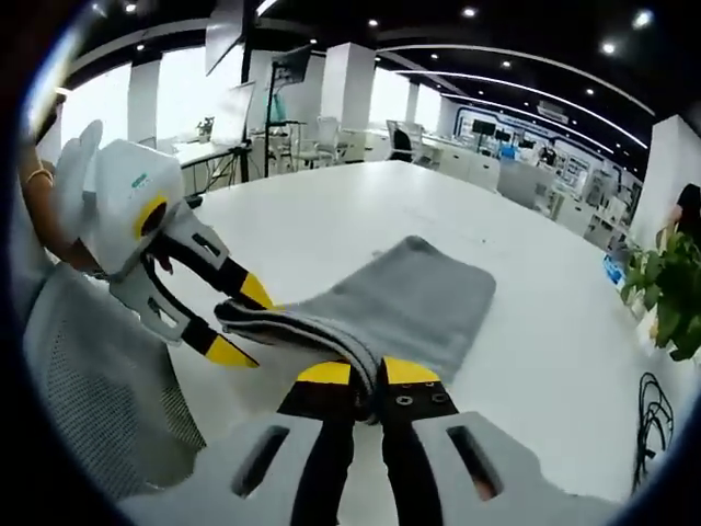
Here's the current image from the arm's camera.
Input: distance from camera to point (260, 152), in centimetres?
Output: 196.6cm
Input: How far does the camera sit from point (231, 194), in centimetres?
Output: 58.4cm
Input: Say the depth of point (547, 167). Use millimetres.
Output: 2155mm
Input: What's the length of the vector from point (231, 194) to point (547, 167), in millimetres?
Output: 3369mm
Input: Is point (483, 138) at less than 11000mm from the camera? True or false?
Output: true
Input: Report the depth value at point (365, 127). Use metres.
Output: 4.231m
